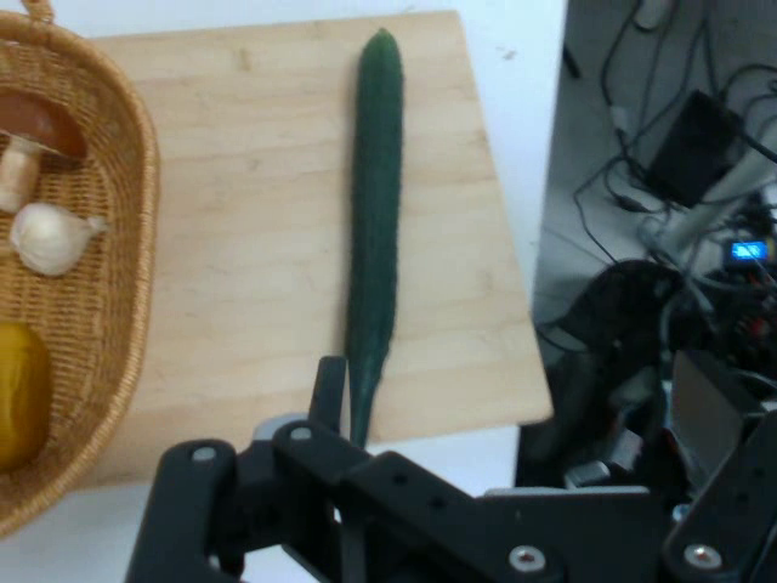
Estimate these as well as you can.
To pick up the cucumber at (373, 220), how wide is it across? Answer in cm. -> 3.5 cm
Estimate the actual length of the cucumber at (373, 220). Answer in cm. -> 32.8 cm
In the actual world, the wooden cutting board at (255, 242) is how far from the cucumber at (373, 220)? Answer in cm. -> 9.4 cm
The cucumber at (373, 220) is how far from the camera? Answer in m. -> 0.530 m
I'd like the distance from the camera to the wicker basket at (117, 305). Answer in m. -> 0.518 m
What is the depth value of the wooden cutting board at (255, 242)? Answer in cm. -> 55.4 cm
